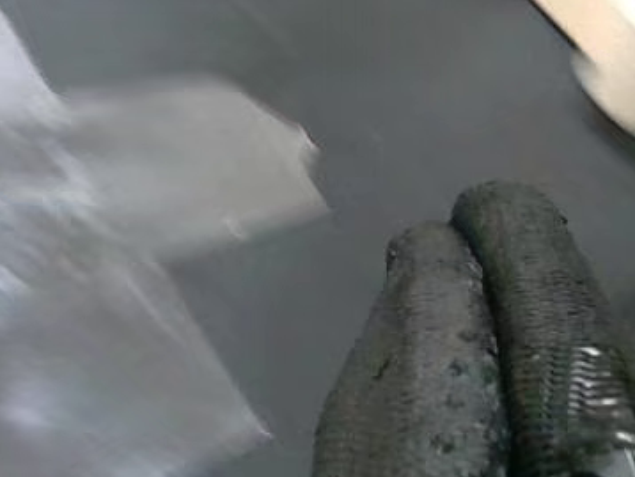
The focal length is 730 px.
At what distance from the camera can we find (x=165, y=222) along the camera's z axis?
15.7 centimetres

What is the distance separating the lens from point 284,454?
128 mm

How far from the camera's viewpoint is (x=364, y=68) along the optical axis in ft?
0.697

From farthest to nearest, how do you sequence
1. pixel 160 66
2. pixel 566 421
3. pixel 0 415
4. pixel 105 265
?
pixel 160 66 > pixel 105 265 > pixel 0 415 > pixel 566 421

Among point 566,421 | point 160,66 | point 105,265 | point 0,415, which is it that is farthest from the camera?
point 160,66

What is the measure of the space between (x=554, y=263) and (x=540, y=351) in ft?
0.040

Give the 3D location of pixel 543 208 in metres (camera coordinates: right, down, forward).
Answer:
(0.027, -0.004, 0.084)

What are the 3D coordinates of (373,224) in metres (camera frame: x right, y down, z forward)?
(0.014, -0.003, 0.169)

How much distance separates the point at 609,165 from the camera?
0.672 feet

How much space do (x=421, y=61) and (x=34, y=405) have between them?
14.8cm

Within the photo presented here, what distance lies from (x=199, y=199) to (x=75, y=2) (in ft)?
0.265

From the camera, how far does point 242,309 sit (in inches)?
5.76

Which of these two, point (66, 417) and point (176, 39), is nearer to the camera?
point (66, 417)

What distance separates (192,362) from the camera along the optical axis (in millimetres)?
137

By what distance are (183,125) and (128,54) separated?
0.030m

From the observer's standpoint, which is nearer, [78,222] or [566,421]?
[566,421]

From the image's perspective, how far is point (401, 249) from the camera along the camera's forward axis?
9.0 centimetres

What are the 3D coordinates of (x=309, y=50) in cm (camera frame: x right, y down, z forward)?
(-0.2, -5.6, 21.3)

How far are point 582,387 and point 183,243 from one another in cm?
10.8

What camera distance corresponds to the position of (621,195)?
196mm

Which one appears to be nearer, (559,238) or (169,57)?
(559,238)

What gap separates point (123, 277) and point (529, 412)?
10.2cm

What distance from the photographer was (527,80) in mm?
227
